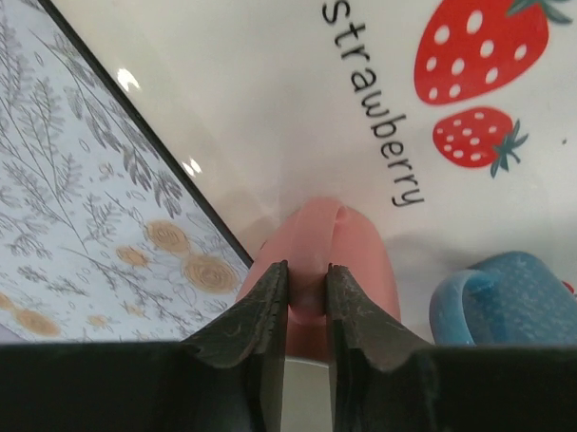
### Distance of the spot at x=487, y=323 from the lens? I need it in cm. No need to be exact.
roughly 19 cm

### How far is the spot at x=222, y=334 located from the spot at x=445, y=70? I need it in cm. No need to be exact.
roughly 14 cm

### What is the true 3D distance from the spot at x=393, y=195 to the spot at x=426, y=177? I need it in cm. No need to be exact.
roughly 2 cm

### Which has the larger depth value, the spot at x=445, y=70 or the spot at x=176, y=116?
the spot at x=176, y=116

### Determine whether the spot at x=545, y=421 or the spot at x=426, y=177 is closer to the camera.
the spot at x=545, y=421

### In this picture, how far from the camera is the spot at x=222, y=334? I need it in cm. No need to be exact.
roughly 8 cm

